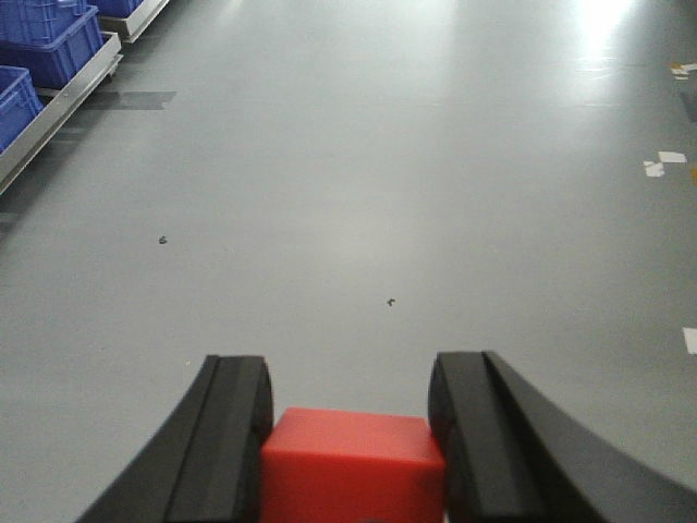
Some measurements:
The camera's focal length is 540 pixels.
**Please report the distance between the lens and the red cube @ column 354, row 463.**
Approximately 0.10m.

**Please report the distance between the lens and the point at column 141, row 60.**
Approximately 2.48m.

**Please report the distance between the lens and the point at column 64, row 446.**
Approximately 1.24m.

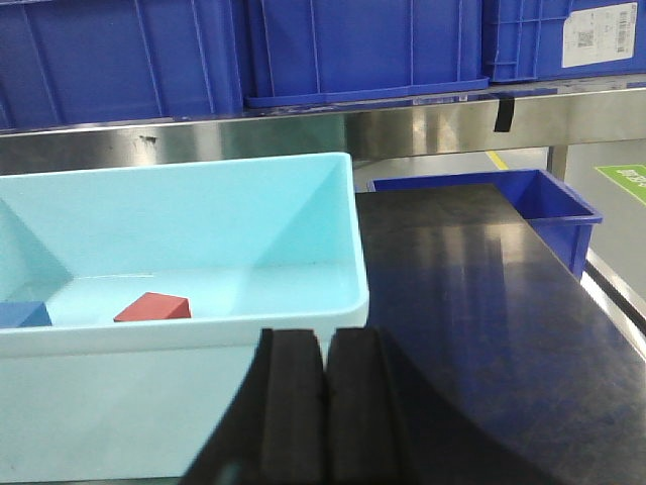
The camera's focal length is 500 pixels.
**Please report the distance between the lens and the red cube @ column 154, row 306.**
Approximately 0.34m.

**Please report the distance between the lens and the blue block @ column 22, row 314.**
Approximately 0.35m.

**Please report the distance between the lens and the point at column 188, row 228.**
Approximately 0.44m.

